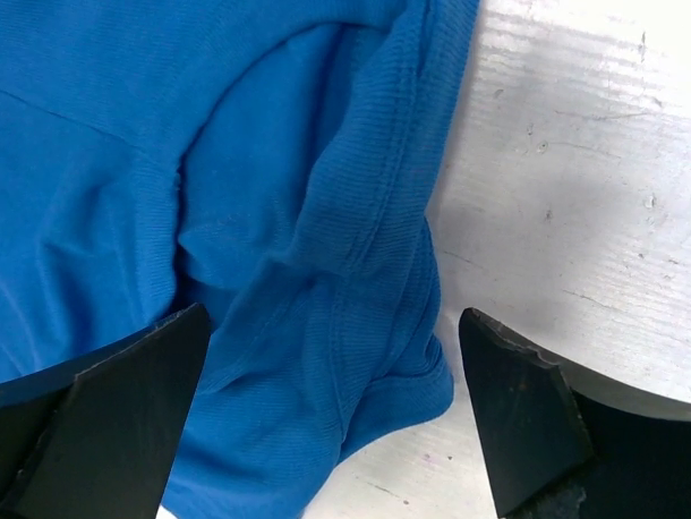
Distance of the spot at pixel [258, 454] from the lens? Give it in centimetres.
Answer:
18.7 cm
Let me know the depth of the spot at pixel [259, 295]. Give it in centimetres.
Answer:
17.5 cm
Distance of the spot at pixel [152, 298] relative to the spot at pixel [397, 235]? Give it in centimetres.
Answer:
12.8 cm
camera distance: the spot at pixel [675, 204] less than the spot at pixel [152, 298]?
Answer:
yes
i need the depth for the spot at pixel [397, 235]
Give it in centimetres.
Answer:
14.7 cm
Let me know the depth of the spot at pixel [0, 329]. Give it in centimetres.
Answer:
28.4 cm
Let me know the depth of the spot at pixel [667, 194]. Give it in centimetres.
Answer:
13.5 cm
Tell me the distance between the spot at pixel [667, 194] and the spot at pixel [259, 295]. Give it in centimetres.
Answer:
14.4 cm
